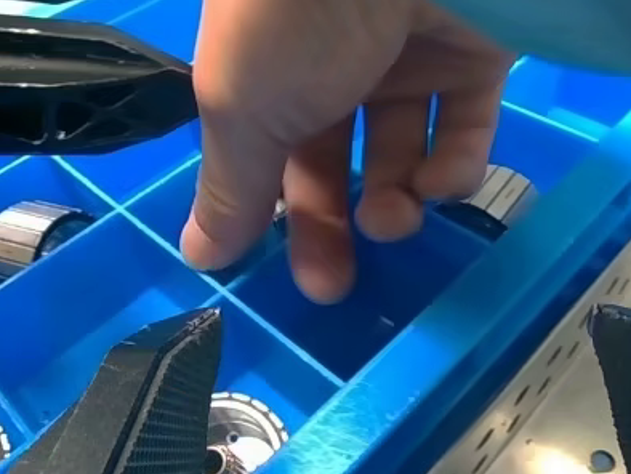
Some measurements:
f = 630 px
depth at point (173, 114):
148 mm
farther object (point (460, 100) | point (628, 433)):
Point (460, 100)
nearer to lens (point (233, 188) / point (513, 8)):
Point (513, 8)
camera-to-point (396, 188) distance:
168 mm
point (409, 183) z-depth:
169 mm
